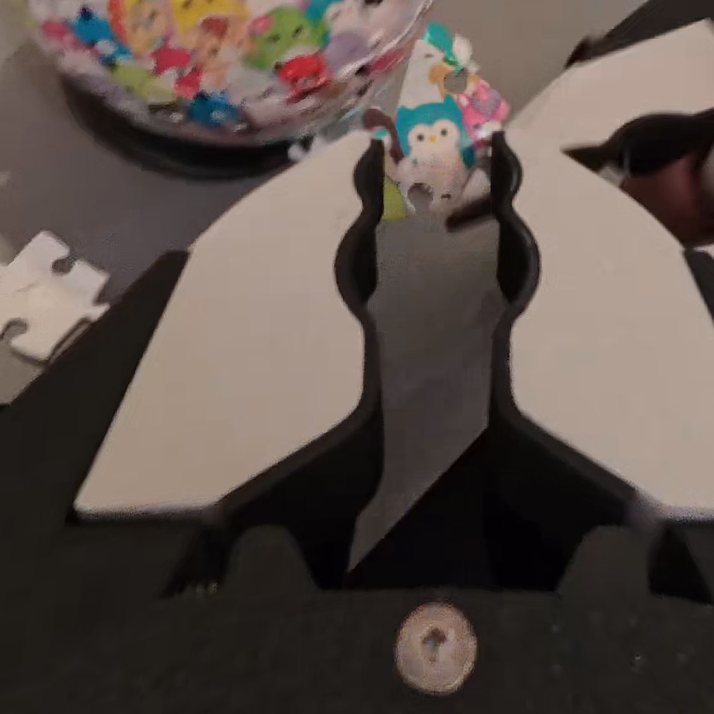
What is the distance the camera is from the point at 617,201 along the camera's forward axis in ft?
0.315

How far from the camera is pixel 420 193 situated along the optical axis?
14.4 cm

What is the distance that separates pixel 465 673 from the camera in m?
0.055

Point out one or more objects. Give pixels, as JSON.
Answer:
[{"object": "dark round stand", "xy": [167, 149]}]

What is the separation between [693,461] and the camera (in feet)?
0.221

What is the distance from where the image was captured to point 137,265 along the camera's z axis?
215mm

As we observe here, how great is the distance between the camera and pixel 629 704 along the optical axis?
0.052 m

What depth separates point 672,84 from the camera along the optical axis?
0.153 m
